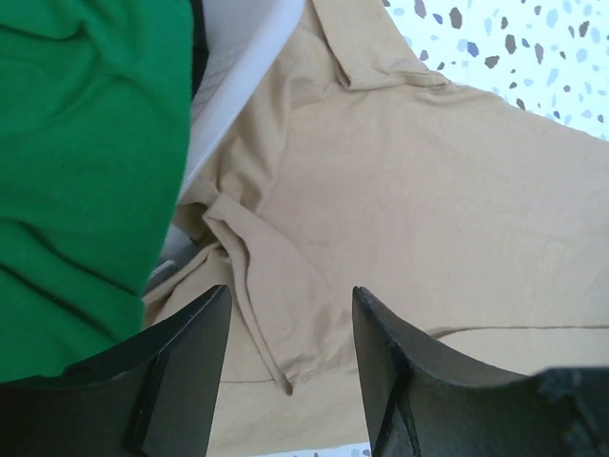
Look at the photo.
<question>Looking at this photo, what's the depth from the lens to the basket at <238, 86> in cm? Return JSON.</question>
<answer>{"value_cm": 17.3}</answer>
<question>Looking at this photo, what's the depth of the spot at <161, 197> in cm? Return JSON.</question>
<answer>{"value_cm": 14.4}</answer>
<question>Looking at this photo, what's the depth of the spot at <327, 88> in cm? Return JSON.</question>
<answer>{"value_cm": 30.2}</answer>
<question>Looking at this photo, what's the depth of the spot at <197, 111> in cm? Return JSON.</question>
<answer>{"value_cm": 17.6}</answer>
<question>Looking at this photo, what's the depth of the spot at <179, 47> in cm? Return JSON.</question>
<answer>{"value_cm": 14.1}</answer>
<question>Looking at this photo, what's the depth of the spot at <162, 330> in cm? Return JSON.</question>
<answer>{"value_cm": 9.6}</answer>
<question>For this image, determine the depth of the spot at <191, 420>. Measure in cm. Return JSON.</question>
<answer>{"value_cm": 9.7}</answer>
